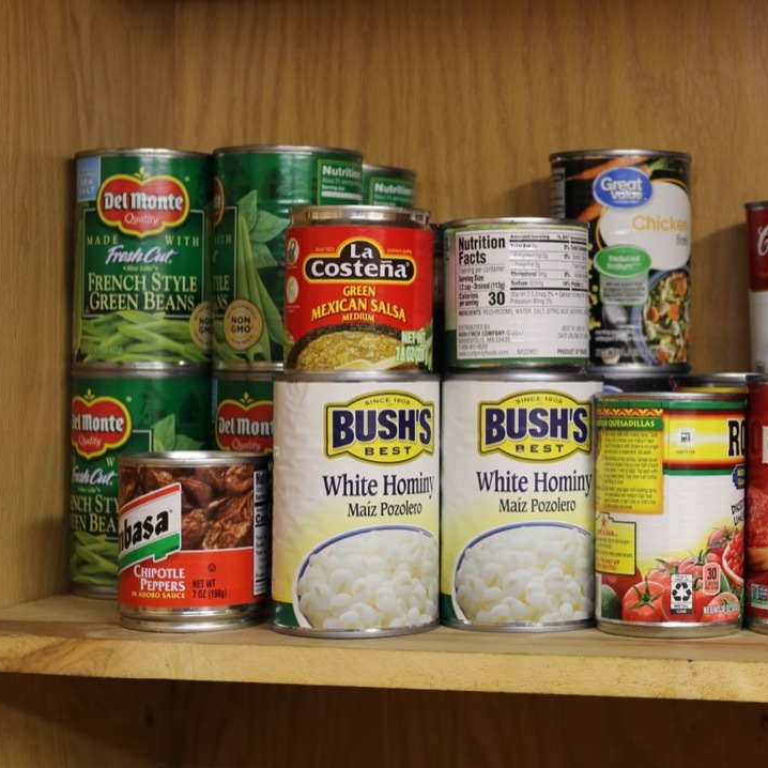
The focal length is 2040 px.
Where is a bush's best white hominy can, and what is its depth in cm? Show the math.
Pixel: (355, 504)
Edge pixels: (353, 635), (358, 371)
Span in pixels = sqrt((358 - 353)^2 + (635 - 371)^2) = 264 px
Actual span ≈ 11.5 cm
Depth = focal length * actual span / span in pixels = 2040 * 11.5 / 264 = 88.9 cm
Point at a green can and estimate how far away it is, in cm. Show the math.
Pixel: (118, 432)
Edge pixels: (72, 589), (156, 366)
Span in pixels = sqrt((156 - 72)^2 + (589 - 366)^2) = 238 px
Actual span ≈ 11.4 cm
Depth = focal length * actual span / span in pixels = 2040 * 11.4 / 238 = 97.7 cm
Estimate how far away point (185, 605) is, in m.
0.90
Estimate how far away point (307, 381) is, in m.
0.88
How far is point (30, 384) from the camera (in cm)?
96.7
